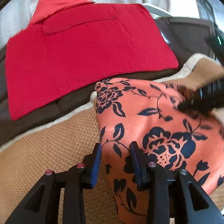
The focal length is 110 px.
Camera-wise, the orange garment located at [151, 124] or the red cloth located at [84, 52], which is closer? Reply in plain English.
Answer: The orange garment is nearer the lens.
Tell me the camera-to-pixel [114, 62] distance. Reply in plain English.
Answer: Maybe 42.4 cm.
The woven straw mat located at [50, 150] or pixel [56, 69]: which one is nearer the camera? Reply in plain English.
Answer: The closer one is the woven straw mat located at [50, 150].
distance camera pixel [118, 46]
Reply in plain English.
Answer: Around 42.1 cm.
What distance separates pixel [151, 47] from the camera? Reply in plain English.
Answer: About 46.8 cm.
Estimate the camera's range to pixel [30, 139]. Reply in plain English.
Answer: The depth is 27.8 cm.
